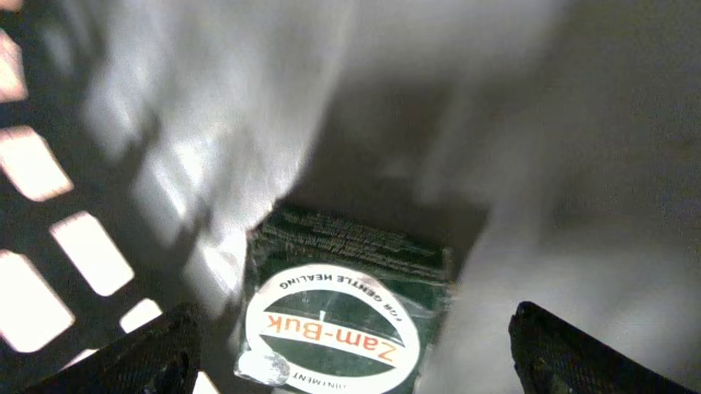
Under 3 cm from my fingertips to the dark green Zam-Buk box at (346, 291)? (Y/N)

Y

